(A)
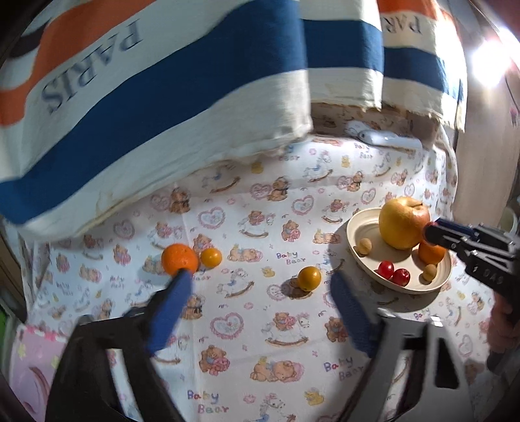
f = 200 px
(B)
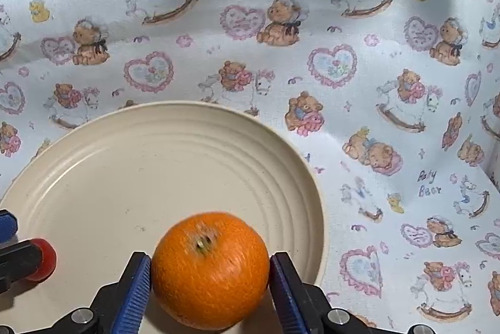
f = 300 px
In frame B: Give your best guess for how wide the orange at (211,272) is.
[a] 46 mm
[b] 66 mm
[a]
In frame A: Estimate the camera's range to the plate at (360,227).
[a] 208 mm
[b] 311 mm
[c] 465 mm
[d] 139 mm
[b]
